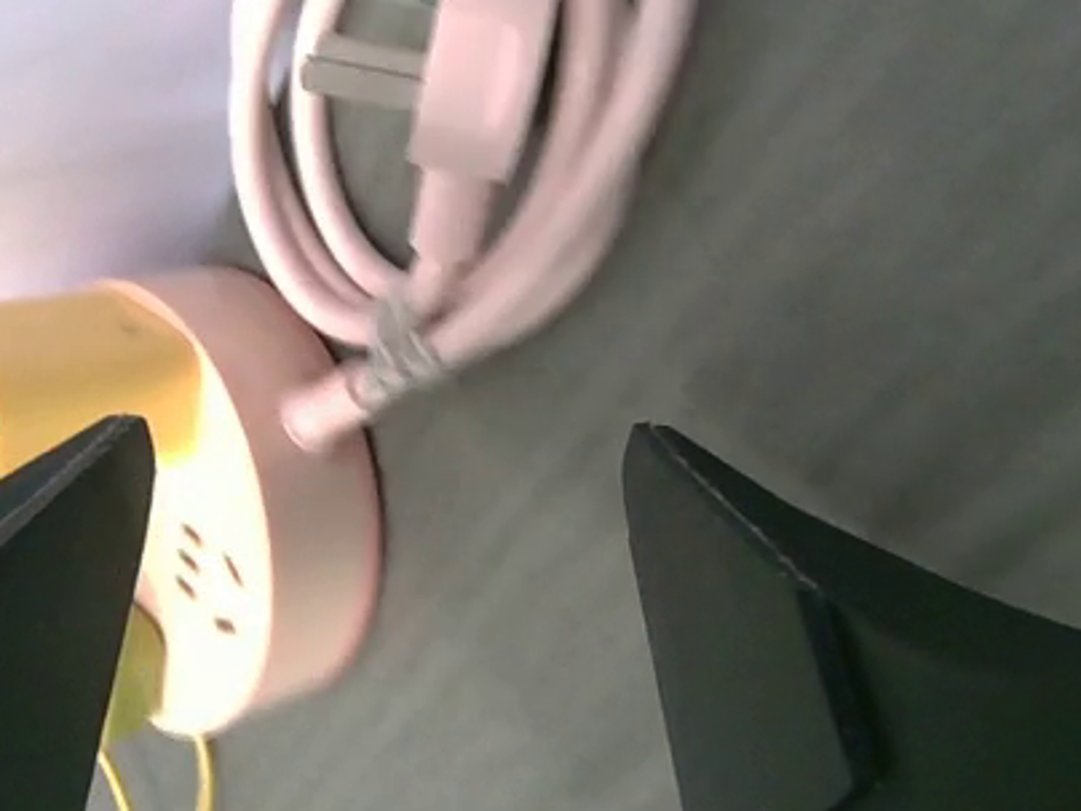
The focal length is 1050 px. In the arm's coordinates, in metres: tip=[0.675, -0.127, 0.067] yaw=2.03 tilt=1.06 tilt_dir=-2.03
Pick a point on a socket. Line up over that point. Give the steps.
Socket: at (266, 485)
Where the gripper would land: (558, 415)
Error right in the picture ≈ -0.047 m
Error up in the picture ≈ -0.017 m
Picture right, in the arm's axes = (cos(yaw), sin(yaw)) = (cos(2.03), sin(2.03)) = (-0.443, 0.896)
Picture up, in the arm's axes = (-sin(yaw), cos(yaw)) = (-0.896, -0.443)
Move = error right × picture right + error up × picture up = -0.047 × (-0.443, 0.896) + (-0.017) × (-0.896, -0.443) = (0.036, -0.035) m
New position = tip + move = (0.675, -0.127) + (0.036, -0.035) = (0.711, -0.162) m
Distance to move = √(0.036² + (-0.035)²) = 0.050 m
Already lined up (within 0.02 m)? 0.050 ≥ 0.02, so no
